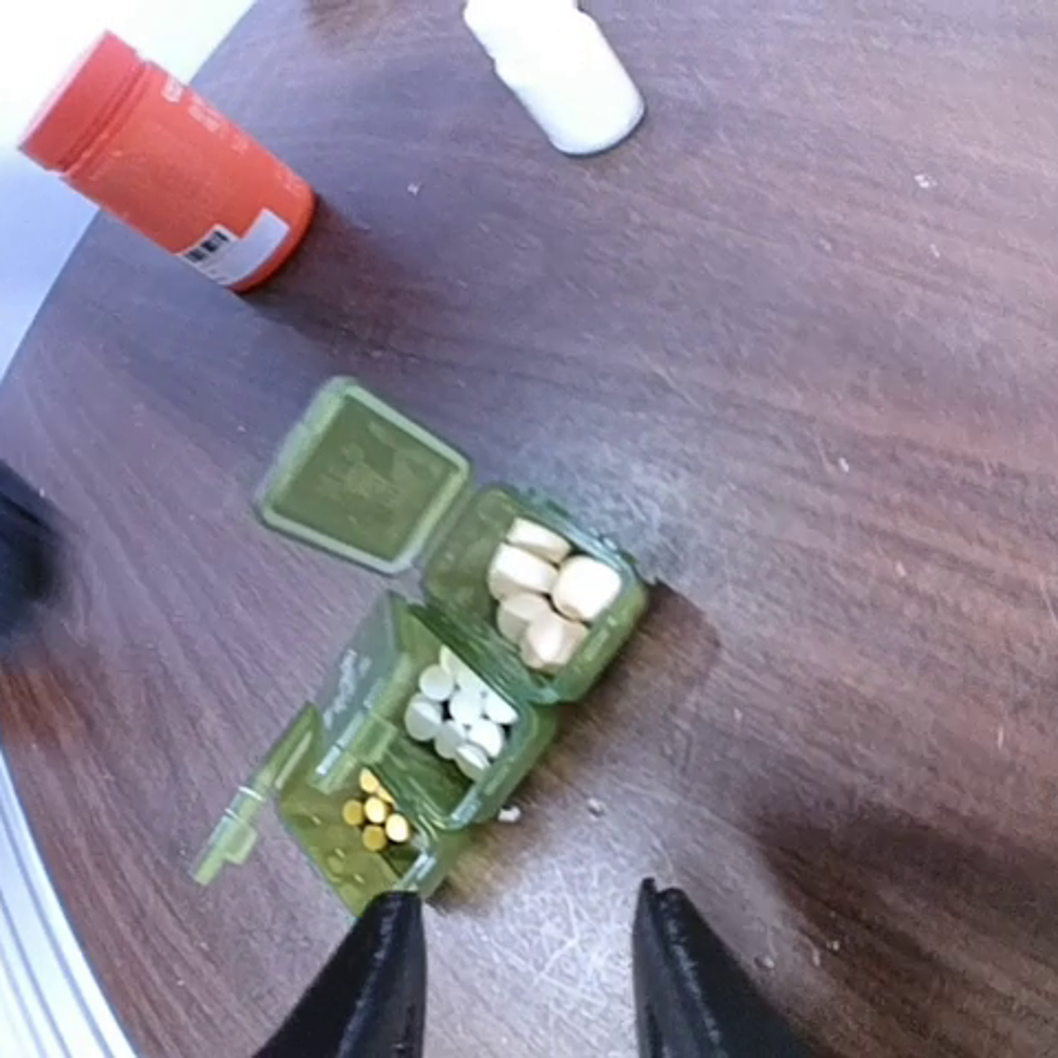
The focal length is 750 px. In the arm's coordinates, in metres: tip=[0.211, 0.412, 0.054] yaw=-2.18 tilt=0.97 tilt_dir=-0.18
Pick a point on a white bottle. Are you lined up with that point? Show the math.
White bottle: pixel (556, 60)
Spot straight below the gripper: (644, 901)
Offset right in the picture: about 0.015 m (as if seen from straight overhead; perspective puts the point's pixel left of the landing spot)
Offset up in the picture: about 0.185 m
Picture right, in the arm's axes = (cos(yaw), sin(yaw)) = (cos(-2.18), sin(-2.18)) = (-0.572, -0.820)
Picture up, in the arm's axes = (-sin(yaw), cos(yaw)) = (0.820, -0.572)
Move = offset right * picture right + offset up * picture up = 0.015 * (-0.572, -0.820) + 0.185 * (0.820, -0.572) = (0.143, -0.118) m
Goal = tip + move = (0.211, 0.412) + (0.143, -0.118) = (0.354, 0.294) m
Distance to move = sqrt(0.143^2 + (-0.118)^2) = 0.185 m
Lined up (within 0.02 m)? 0.185 >= 0.02, so no
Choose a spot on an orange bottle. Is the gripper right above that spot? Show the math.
Orange bottle: pixel (131, 137)
Spot straight below the gripper: (644, 901)
Offset right in the picture: about -0.112 m
Offset up in the picture: about 0.208 m
Picture right, in the arm's axes = (cos(yaw), sin(yaw)) = (cos(-2.18), sin(-2.18)) = (-0.572, -0.820)
Picture up, in the arm's axes = (-sin(yaw), cos(yaw)) = (0.820, -0.572)
Move = offset right * picture right + offset up * picture up = -0.112 * (-0.572, -0.820) + 0.208 * (0.820, -0.572) = (0.235, -0.027) m
Goal = tip + move = (0.211, 0.412) + (0.235, -0.027) = (0.446, 0.385) m
Distance to move = sqrt(0.235^2 + (-0.027)^2) = 0.237 m
Lined up (within 0.02 m)? 0.237 >= 0.02, so no
